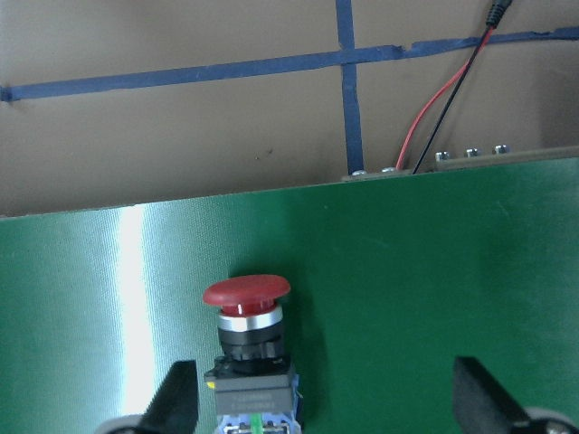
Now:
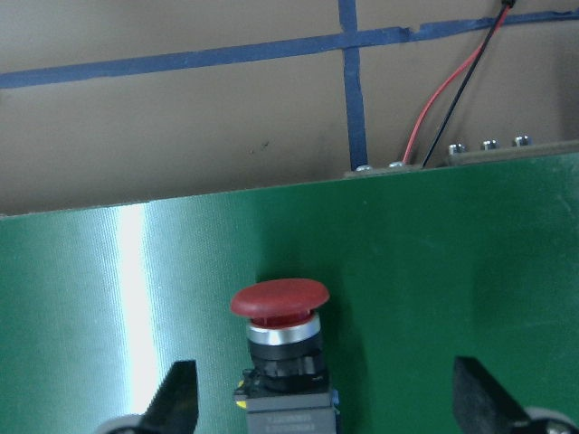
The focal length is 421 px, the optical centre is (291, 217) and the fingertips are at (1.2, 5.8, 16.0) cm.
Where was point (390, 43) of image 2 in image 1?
[384, 60]
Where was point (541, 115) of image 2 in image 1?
[523, 125]
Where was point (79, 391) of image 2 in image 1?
[68, 377]
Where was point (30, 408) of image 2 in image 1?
[24, 392]
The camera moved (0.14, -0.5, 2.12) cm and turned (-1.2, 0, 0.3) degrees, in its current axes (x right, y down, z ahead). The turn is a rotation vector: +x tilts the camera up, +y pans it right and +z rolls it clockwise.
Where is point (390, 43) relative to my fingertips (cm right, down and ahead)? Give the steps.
In image 1: (384, 60)
Lens distortion: small
Without the rotation = (384, 60) rotated by (1.2, 0, -0.3) degrees = (384, 49)
Shift in x = 384 - 390 = -6 px, too small to triangulate
Estimated depth ≈ 25.2 cm
Right of the camera = (x - centre x) · depth / focal length = (390 - 291) · 25.2 / 421 = 5.9 cm
Down from the camera = (y - centre y) · depth / focal length = (43 - 217) · 25.2 / 421 = -10.4 cm
From the fingertips = (right, down, depth) - fingertips = (5.9, -10.4, 25.2) - (1.2, 5.8, 16.0) = (4.7, -16.2, 9.2) cm
Would the fingertips close on that exact spot? no
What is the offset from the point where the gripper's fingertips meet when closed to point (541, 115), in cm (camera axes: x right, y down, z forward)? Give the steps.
In image 1: (523, 125)
Lens distortion: small
Without the rotation = (523, 125) rotated by (1.2, 0, -0.3) degrees = (524, 114)
Shift in x = 524 - 541 = -17 px
Pixels from centre = 524 - 291 = 233 px
Depth = (focal length · move right - pixels from centre · move ahead) / shift = (421 · 0.14 - 233 · 2.12) / (-17) = (58.94 - 493.96) / (-17) = -435.02 / (-17) = 25.6 cm
Right of the camera = (x - centre x) · depth / focal length = (541 - 291) · 25.6 / 421 = 15.2 cm
Down from the camera = (y - centre y) · depth / focal length = (115 - 217) · 25.6 / 421 = -6.2 cm
From the fingertips = (right, down, depth) - fingertips = (15.2, -6.2, 25.6) - (1.2, 5.8, 16.0) = (14.0, -12.0, 9.6) cm
Would the fingertips close on that exact spot? no
